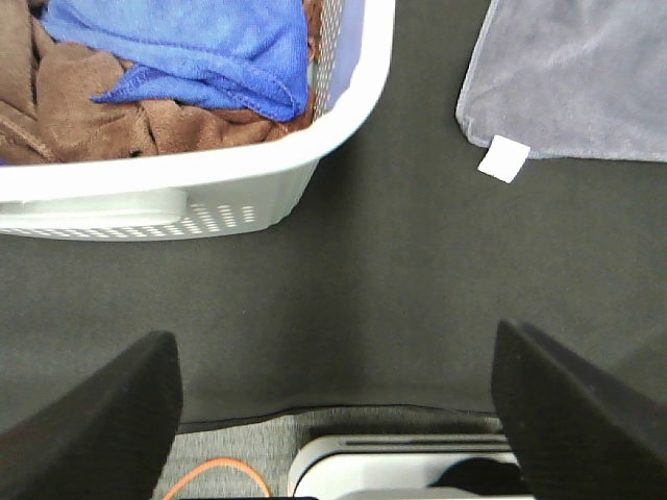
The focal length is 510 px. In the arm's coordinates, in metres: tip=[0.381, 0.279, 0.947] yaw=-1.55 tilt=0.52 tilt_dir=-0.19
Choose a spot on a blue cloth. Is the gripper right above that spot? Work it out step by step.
Blue cloth: at (232, 54)
Spot straight below the gripper: (283, 324)
Error right in the image ≈ -0.036 m
Error up in the image ≈ 0.153 m
Image right, in the arm's axes = (cos(yaw), sin(yaw)) = (cos(-1.55), sin(-1.55)) = (0.021, -1.000)
Image up, in the arm's axes = (-sin(yaw), cos(yaw)) = (1.000, 0.021)
Move = error right · image right + error up · image up = -0.036 · (0.021, -1.000) + 0.153 · (1.000, 0.021) = (0.152, 0.039) m
Target = tip + move = (0.381, 0.279) + (0.152, 0.039) = (0.533, 0.318) m
Length of the move = √(0.152² + 0.039²) = 0.157 m
Lined up (within 0.02 m)? 0.157 ≥ 0.02, so no
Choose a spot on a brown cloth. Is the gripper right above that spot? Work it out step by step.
Brown cloth: at (52, 122)
Spot straight below the gripper: (283, 324)
Error right in the image ≈ -0.124 m
Error up in the image ≈ 0.105 m
Image right, in the arm's axes = (cos(yaw), sin(yaw)) = (cos(-1.55), sin(-1.55)) = (0.021, -1.000)
Image up, in the arm's axes = (-sin(yaw), cos(yaw)) = (1.000, 0.021)
Move = error right · image right + error up · image up = -0.124 · (0.021, -1.000) + 0.105 · (1.000, 0.021) = (0.102, 0.126) m
Target = tip + move = (0.381, 0.279) + (0.102, 0.126) = (0.483, 0.405) m
Length of the move = √(0.102² + 0.126²) = 0.162 m
Lined up (within 0.02 m)? 0.162 ≥ 0.02, so no
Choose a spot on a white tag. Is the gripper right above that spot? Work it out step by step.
White tag: at (505, 156)
Spot straight below the gripper: (283, 324)
Error right in the image ≈ 0.157 m
Error up in the image ≈ 0.121 m
Image right, in the arm's axes = (cos(yaw), sin(yaw)) = (cos(-1.55), sin(-1.55)) = (0.021, -1.000)
Image up, in the arm's axes = (-sin(yaw), cos(yaw)) = (1.000, 0.021)
Move = error right · image right + error up · image up = 0.157 · (0.021, -1.000) + 0.121 · (1.000, 0.021) = (0.124, -0.154) m
Target = tip + move = (0.381, 0.279) + (0.124, -0.154) = (0.505, 0.125) m
Length of the move = √(0.124² + (-0.154)²) = 0.198 m
Lined up (within 0.02 m)? 0.198 ≥ 0.02, so no
